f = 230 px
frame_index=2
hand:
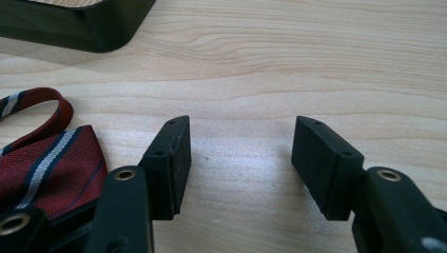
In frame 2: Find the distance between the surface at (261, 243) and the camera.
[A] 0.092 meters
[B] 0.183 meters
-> A
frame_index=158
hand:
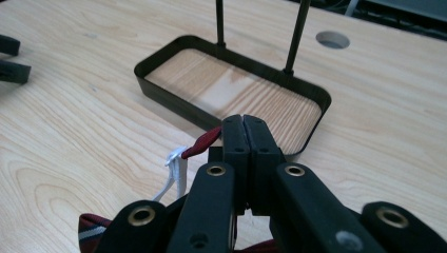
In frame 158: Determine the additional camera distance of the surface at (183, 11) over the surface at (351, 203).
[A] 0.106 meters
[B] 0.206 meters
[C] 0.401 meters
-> B
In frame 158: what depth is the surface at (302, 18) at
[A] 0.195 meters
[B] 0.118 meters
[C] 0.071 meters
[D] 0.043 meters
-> A
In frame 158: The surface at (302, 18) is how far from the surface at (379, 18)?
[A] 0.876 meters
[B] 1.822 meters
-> B
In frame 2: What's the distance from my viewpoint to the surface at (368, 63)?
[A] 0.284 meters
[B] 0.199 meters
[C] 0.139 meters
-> C
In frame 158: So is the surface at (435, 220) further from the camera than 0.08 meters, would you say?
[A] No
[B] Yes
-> B
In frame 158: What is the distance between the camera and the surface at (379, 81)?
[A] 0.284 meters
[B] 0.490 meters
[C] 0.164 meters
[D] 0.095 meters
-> A
